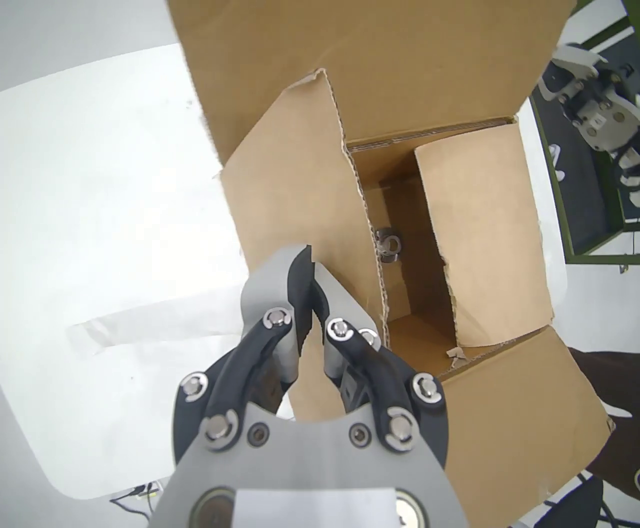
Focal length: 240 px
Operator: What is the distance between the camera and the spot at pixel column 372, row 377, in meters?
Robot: 0.073 meters
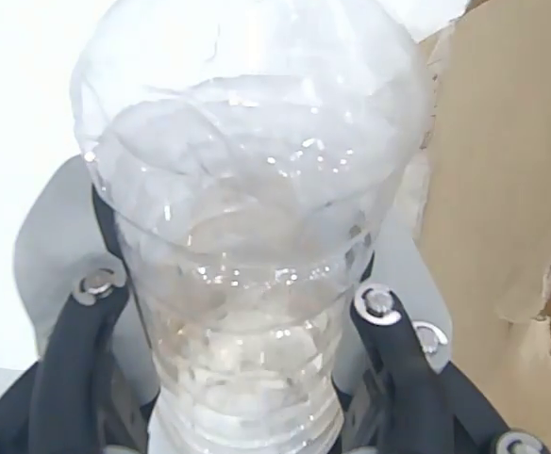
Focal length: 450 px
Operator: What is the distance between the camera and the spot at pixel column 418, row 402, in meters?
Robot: 0.076 meters
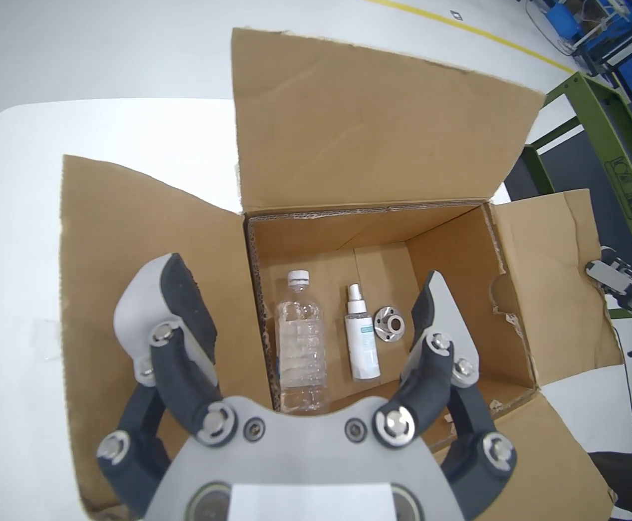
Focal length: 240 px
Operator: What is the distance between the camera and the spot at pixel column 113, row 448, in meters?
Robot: 0.058 meters
